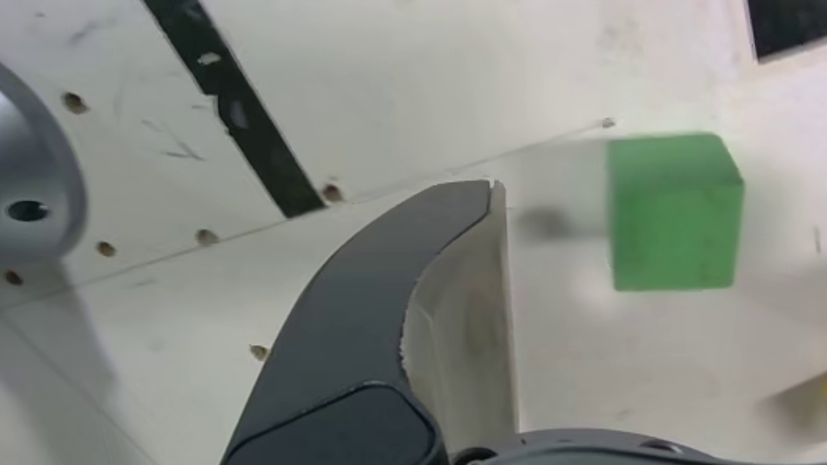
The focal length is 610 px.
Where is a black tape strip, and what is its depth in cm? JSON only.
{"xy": [179, 16], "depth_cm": 21.3}
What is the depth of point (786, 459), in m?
0.31
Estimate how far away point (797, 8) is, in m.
0.19
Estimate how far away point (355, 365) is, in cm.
7.7
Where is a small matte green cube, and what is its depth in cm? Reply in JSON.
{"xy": [678, 186], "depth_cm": 18.9}
